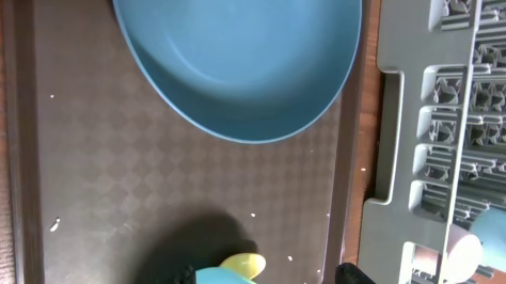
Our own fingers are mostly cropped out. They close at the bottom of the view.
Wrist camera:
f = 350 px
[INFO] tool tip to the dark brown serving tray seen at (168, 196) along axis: 16cm
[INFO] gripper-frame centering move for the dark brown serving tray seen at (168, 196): left: 7cm, then down: 7cm
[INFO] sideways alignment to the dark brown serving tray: left: 7cm
